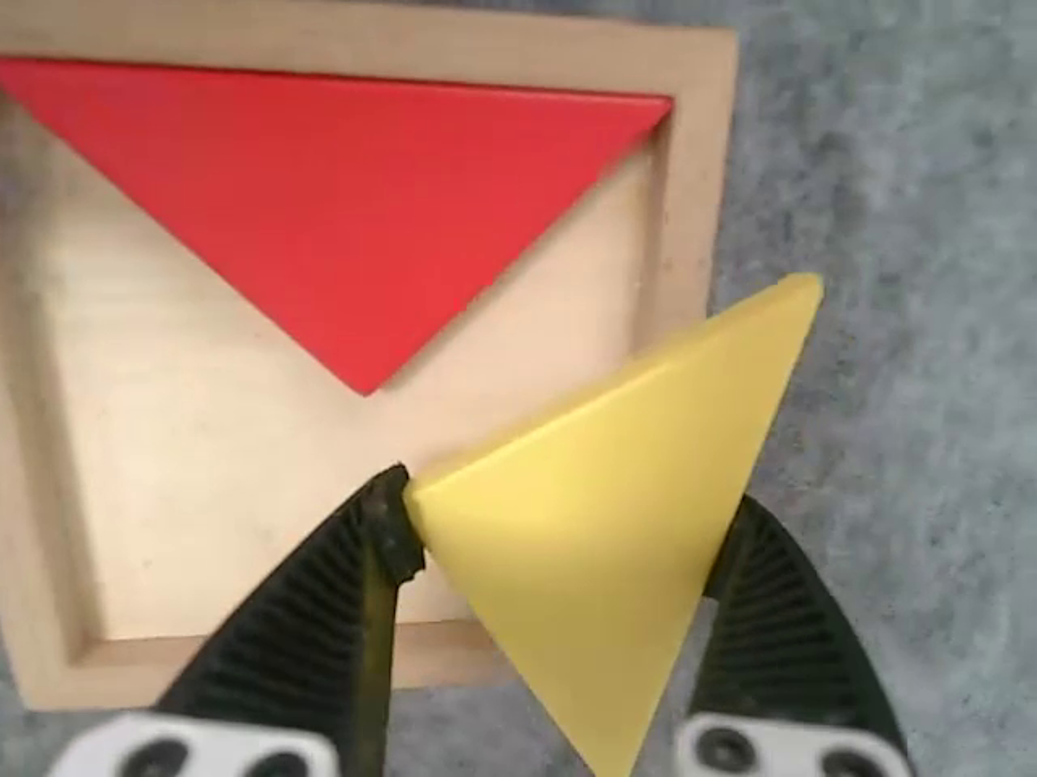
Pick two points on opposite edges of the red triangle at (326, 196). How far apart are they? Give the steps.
Real size: about 4.5 cm
Edge pixels: (317, 358), (334, 77)
Size in the image = sqrt((334 - 317)^2 + (358 - 77)^2) = 282 px
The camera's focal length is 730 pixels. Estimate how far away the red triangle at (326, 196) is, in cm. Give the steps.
Depth = focal length * real size / size in the image = 730 * 4.5 / 282 = 11.6 cm
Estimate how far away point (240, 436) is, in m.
0.14
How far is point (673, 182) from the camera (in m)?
0.13
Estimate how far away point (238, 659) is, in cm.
8.2
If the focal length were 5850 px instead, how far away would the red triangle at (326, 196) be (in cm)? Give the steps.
Depth = focal length * real size / size in the image = 5850 * 4.5 / 282 = 93.4 cm
